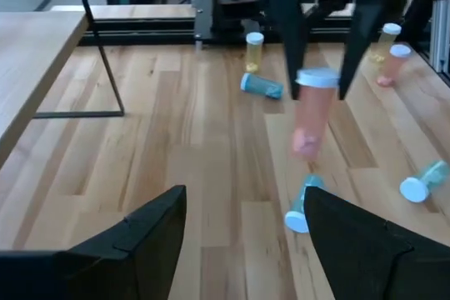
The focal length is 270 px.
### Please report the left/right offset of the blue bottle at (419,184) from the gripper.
19.9 cm right to line up with the blue bottle at (419,184).

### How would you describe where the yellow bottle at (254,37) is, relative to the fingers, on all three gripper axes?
3.3 cm right, 8.1 cm up and 36.3 cm forward, relative to the hand.

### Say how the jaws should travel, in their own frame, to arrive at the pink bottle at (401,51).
25.1 cm right, 6.1 cm up and 33.2 cm forward.

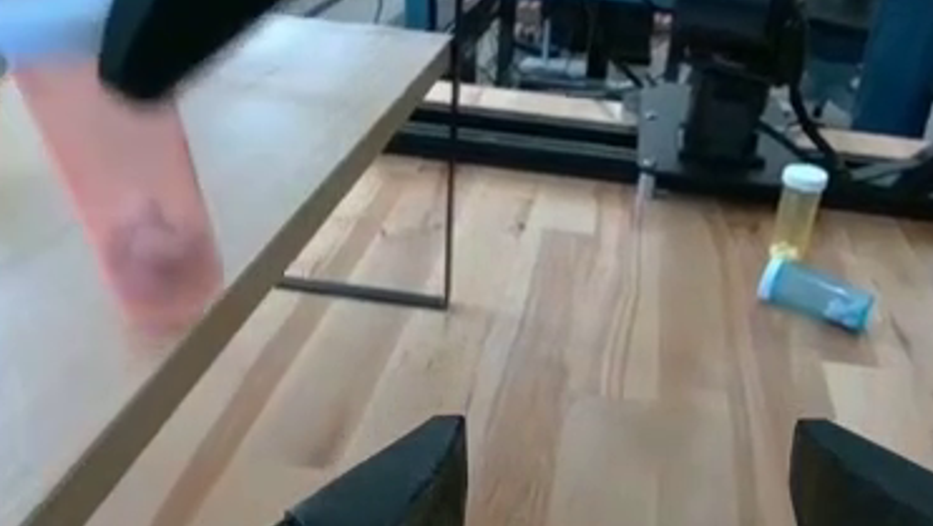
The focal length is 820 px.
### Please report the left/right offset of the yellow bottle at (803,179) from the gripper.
12.9 cm right to line up with the yellow bottle at (803,179).

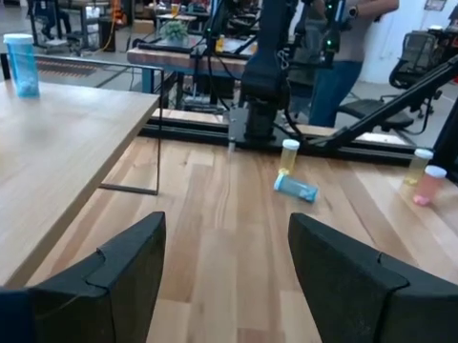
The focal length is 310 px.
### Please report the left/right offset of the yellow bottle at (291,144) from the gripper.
13.0 cm right to line up with the yellow bottle at (291,144).

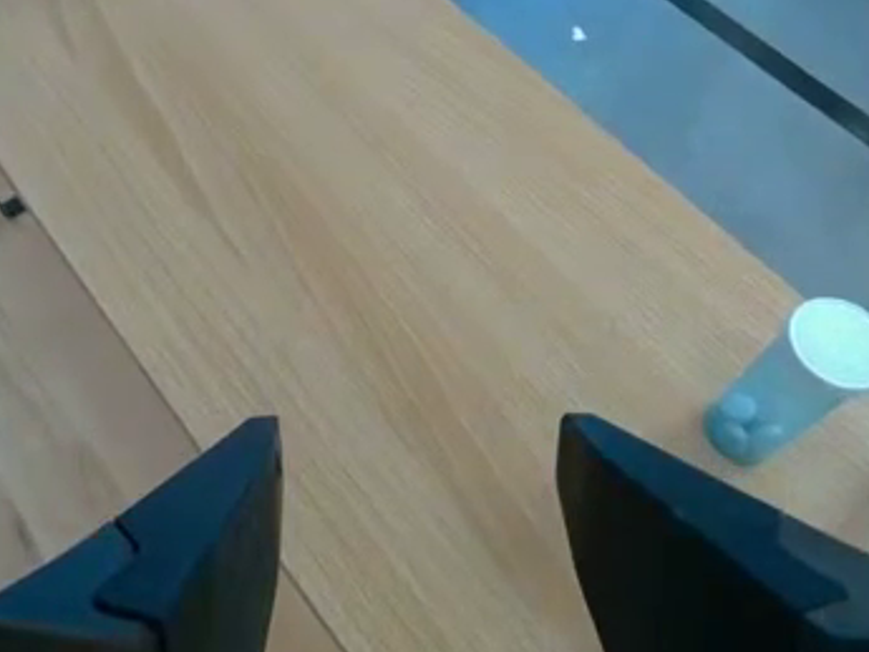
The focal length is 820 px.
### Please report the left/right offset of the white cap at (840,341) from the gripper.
11.1 cm right to line up with the white cap at (840,341).

